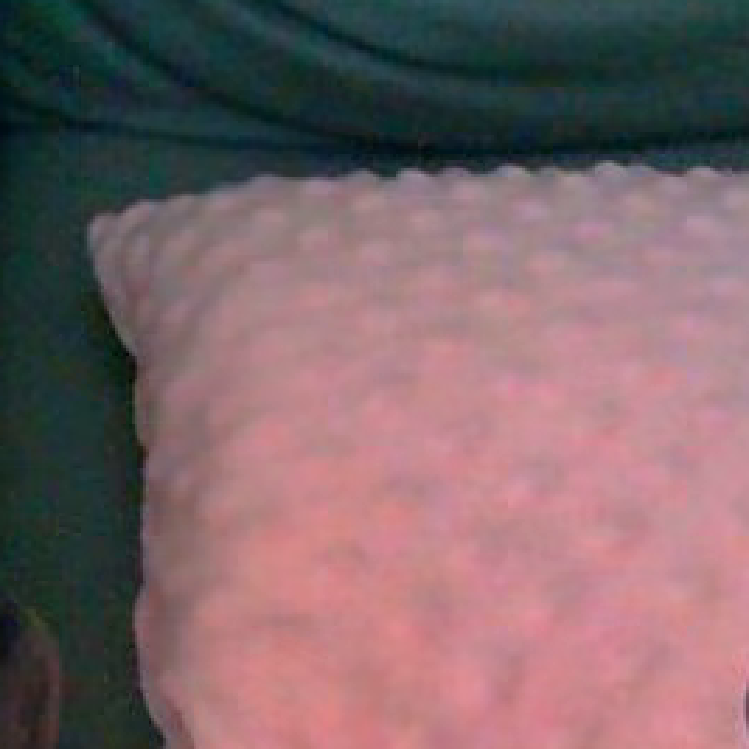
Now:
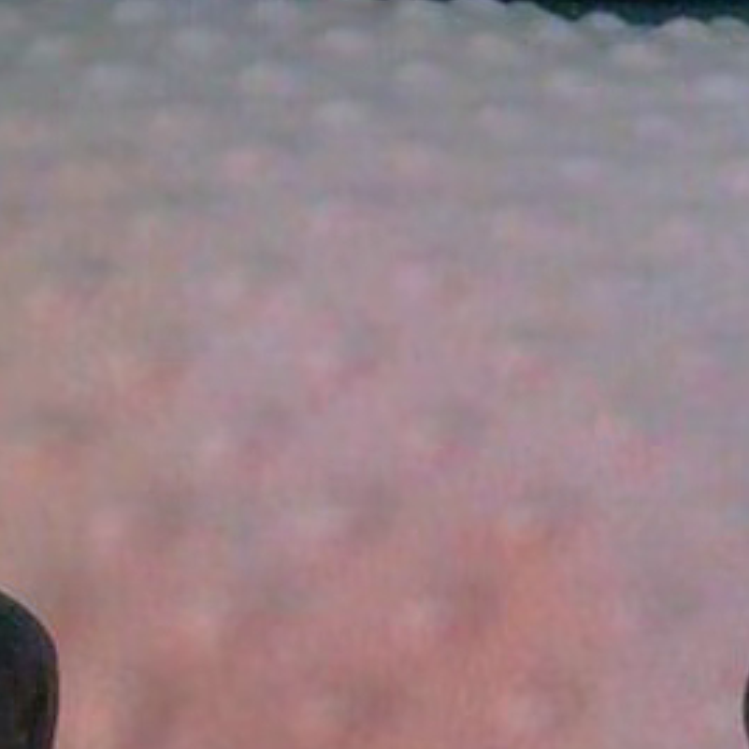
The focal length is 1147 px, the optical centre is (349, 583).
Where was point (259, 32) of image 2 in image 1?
[465, 209]
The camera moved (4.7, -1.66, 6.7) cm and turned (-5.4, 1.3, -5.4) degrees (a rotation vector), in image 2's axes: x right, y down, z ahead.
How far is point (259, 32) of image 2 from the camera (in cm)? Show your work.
In image 1: (465, 209)
Lens distortion: small
With the camera's turn undone = (465, 209) rotated by (5.4, -1.3, 5.4) degrees = (483, 98)
Parallax in x = 483 - 259 = 224 px
Pixels from centre = 483 - 349 = 134 px
Depth = (focal length · move right - pixels from centre · move ahead) / parallax = (1147 · 4.7 - 134 · 6.7) / 224 = (5390.9 - 897.8) / 224 = 4493.1 / 224 = 20.1 cm
